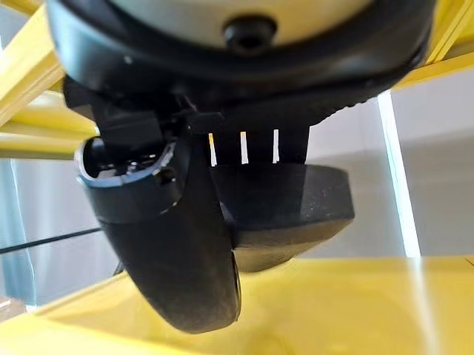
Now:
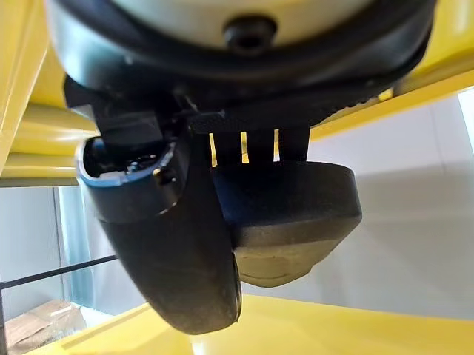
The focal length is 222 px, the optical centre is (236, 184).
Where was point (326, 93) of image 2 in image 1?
on the gripper
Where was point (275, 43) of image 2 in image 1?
on the gripper
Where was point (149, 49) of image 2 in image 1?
on the gripper
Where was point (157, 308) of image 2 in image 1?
on the gripper
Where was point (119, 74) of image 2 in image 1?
on the gripper
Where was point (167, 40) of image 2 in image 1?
on the gripper
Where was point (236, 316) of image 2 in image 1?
on the gripper
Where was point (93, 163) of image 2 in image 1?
on the gripper
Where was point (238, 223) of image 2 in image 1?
on the gripper
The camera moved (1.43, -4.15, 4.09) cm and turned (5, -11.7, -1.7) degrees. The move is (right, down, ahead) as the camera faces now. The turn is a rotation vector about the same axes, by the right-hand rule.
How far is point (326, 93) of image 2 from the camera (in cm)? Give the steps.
Match in image 1: it moves with the camera, so can't triangulate
Estimated depth ≈ 5.8 cm
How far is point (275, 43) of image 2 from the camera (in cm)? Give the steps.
Match in image 1: it moves with the camera, so can't triangulate
Estimated depth ≈ 4.8 cm
